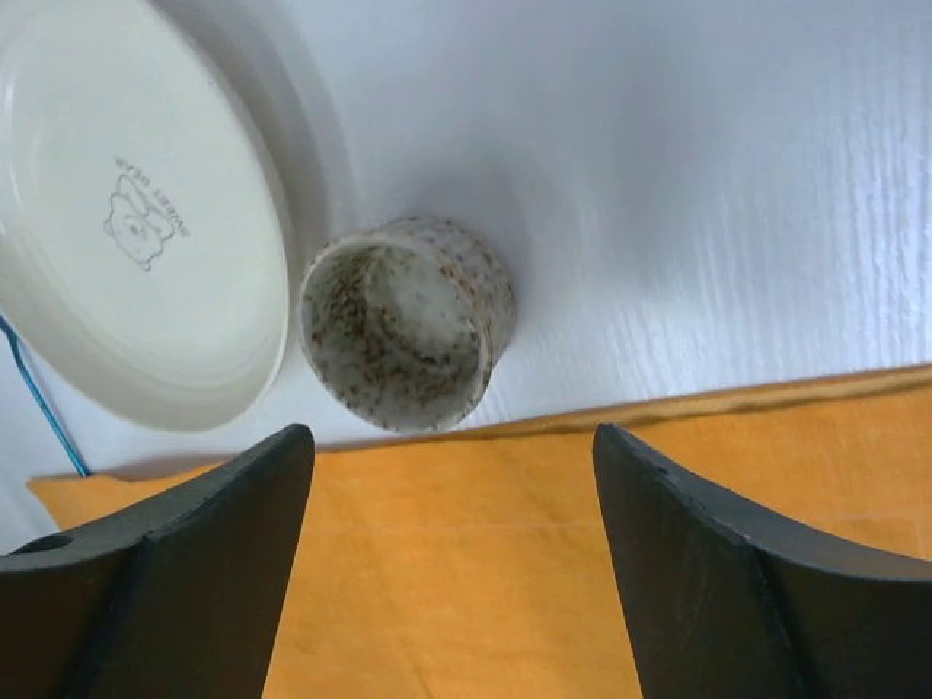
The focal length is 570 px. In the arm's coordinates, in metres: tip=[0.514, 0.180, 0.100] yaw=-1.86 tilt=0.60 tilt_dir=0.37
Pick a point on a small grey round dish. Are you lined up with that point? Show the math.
Small grey round dish: at (405, 302)
Going straight down, the gripper lands at: (528, 340)
Gap right in the picture ≈ -0.049 m
Gap up in the picture ≈ 0.009 m
Picture right, in the arm's axes = (cos(yaw), sin(yaw)) = (cos(-1.86), sin(-1.86)) = (-0.285, -0.958)
Picture up, in the arm's axes = (-sin(yaw), cos(yaw)) = (0.958, -0.285)
Move = gap right × picture right + gap up × picture up = -0.049 × (-0.285, -0.958) + 0.009 × (0.958, -0.285) = (0.023, 0.044) m
Goal = tip + move = (0.514, 0.180) + (0.023, 0.044) = (0.537, 0.224) m
Length of the move = √(0.023² + 0.044²) = 0.050 m
Lined up (within 0.02 m)? 0.050 ≥ 0.02, so no
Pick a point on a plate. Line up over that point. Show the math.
Plate: at (143, 222)
Going straight down, the gripper lands at: (528, 340)
Gap right in the picture ≈ -0.179 m
Gap up in the picture ≈ 0.030 m
Picture right, in the arm's axes = (cos(yaw), sin(yaw)) = (cos(-1.86), sin(-1.86)) = (-0.285, -0.958)
Picture up, in the arm's axes = (-sin(yaw), cos(yaw)) = (0.958, -0.285)
Move = gap right × picture right + gap up × picture up = -0.179 × (-0.285, -0.958) + 0.030 × (0.958, -0.285) = (0.080, 0.163) m
Goal = tip + move = (0.514, 0.180) + (0.080, 0.163) = (0.594, 0.343) m
Length of the move = √(0.080² + 0.163²) = 0.182 m
Lined up before the move (within 0.02 m)? 0.182 ≥ 0.02, so no
